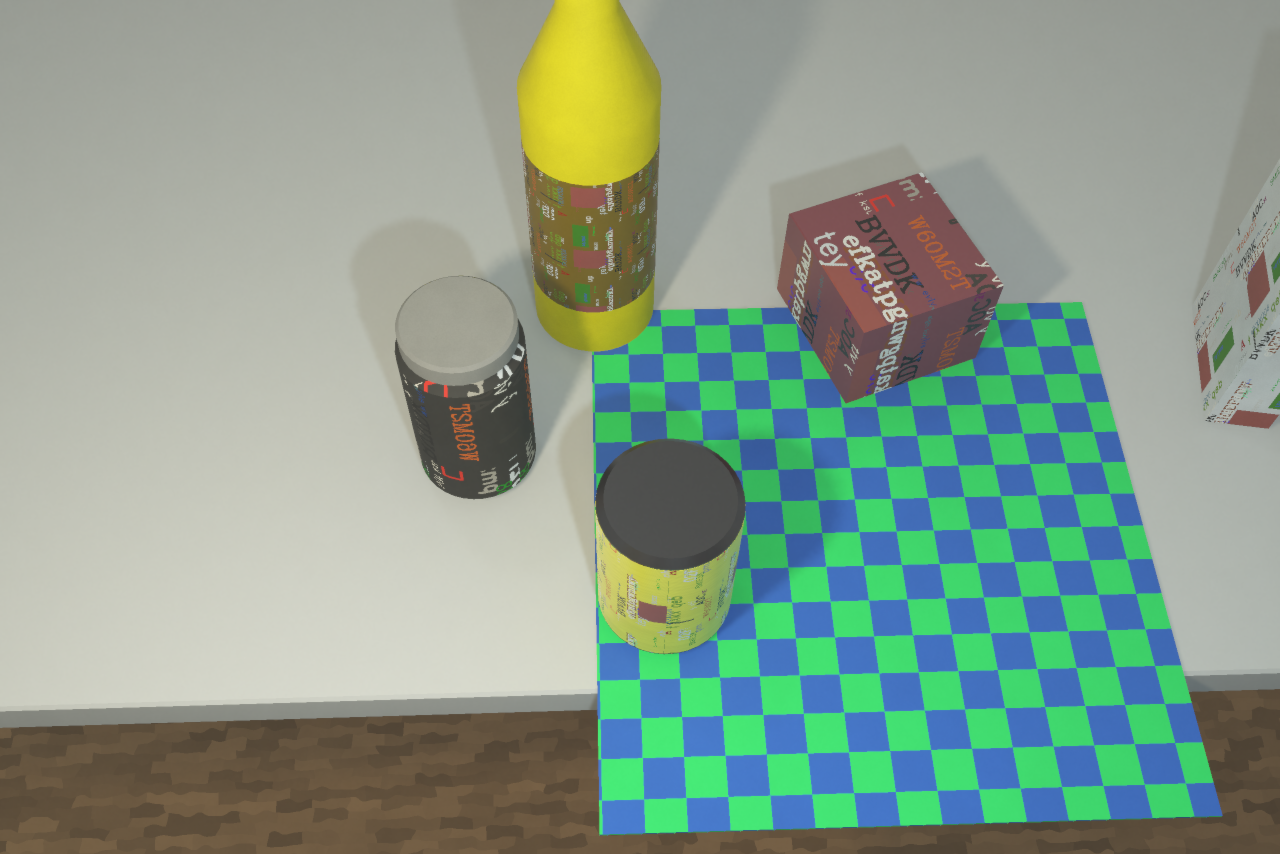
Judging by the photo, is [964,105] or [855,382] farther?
[964,105]

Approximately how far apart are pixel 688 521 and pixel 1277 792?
1301 mm

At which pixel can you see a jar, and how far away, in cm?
[466, 385], 66.8 cm

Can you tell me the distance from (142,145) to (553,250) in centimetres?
35.5

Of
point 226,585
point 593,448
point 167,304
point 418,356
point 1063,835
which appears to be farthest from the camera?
point 1063,835

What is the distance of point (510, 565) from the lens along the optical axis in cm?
74.2

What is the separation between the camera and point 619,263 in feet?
2.476

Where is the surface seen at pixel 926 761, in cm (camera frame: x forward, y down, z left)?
(68.1, 17.5, -15.0)

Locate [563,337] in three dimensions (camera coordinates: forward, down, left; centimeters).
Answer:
(81.7, -5.6, 4.8)

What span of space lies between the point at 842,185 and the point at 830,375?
165 mm

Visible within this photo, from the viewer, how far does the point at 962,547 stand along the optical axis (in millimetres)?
750

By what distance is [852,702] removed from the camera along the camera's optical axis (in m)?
0.698

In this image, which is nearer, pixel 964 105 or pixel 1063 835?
pixel 964 105

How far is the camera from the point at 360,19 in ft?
3.243

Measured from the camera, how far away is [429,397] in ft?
2.213

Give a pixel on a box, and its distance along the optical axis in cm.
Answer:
(886, 286), 75.8 cm

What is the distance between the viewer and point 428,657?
711mm

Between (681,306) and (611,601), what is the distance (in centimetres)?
23.7

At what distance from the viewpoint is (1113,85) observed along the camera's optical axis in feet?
3.150
